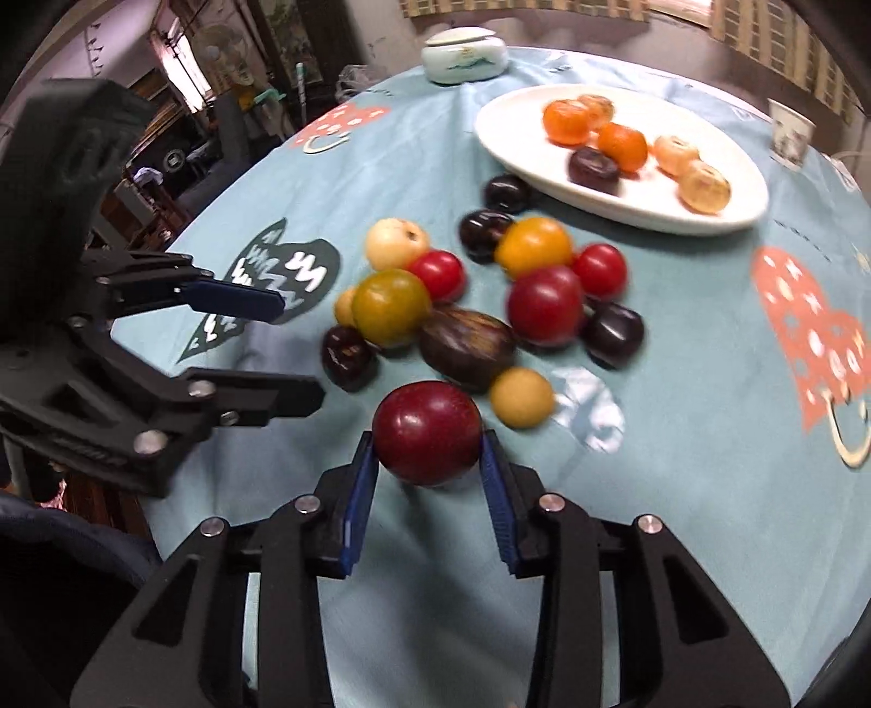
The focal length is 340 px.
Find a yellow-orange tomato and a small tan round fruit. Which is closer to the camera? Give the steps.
Yellow-orange tomato: pixel (624, 144), depth ≈ 17.3 cm
Small tan round fruit: pixel (521, 394), depth ≈ 13.2 cm
Depths: 13.2 < 17.3
Answer: small tan round fruit
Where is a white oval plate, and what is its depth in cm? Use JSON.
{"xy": [509, 128], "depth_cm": 24.5}
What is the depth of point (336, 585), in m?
0.124
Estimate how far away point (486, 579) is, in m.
0.114
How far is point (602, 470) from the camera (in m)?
0.126
